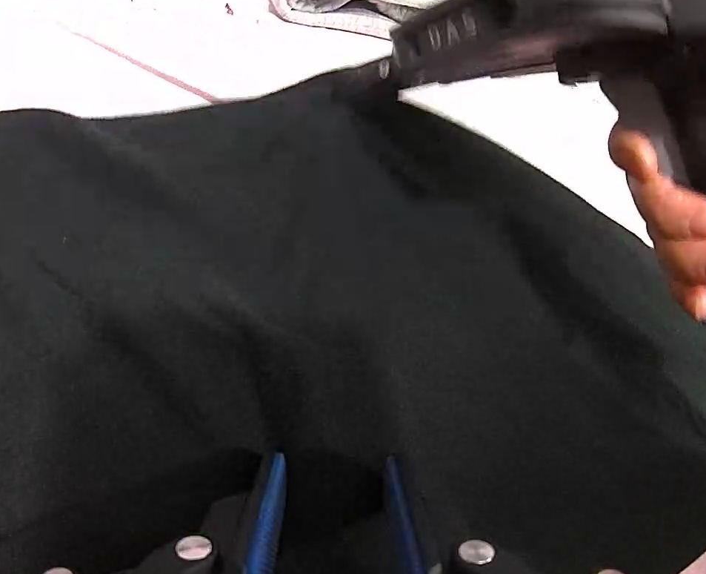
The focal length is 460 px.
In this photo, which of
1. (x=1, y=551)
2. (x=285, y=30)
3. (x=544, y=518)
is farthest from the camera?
(x=285, y=30)

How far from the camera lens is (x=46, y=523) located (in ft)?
0.283

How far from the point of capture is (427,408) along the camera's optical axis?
0.457 feet

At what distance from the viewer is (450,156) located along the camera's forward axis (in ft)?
0.707

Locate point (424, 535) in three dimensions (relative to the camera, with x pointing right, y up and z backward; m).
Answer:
(0.015, -0.049, -0.080)

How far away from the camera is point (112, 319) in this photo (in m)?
0.122

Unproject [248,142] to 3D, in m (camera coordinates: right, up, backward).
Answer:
(-0.042, 0.061, -0.179)

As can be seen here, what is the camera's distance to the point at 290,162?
7.08 inches

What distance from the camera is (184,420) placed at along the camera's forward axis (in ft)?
0.374

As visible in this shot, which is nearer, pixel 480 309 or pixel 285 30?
pixel 480 309

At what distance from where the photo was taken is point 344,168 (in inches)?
7.41

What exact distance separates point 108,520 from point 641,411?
0.683ft

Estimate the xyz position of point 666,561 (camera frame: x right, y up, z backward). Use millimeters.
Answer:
(138, -110, -134)

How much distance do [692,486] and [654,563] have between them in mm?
49

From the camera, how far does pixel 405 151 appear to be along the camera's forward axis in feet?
0.680

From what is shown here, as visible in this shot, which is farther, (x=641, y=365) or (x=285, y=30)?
(x=285, y=30)

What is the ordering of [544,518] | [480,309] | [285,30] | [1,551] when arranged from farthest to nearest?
[285,30], [480,309], [544,518], [1,551]

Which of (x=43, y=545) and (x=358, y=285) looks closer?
(x=43, y=545)

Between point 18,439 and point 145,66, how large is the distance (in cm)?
20.7

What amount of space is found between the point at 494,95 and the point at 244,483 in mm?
331

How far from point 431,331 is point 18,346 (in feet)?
0.446

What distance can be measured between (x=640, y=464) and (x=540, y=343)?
71mm

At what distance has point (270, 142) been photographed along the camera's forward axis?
0.182 metres
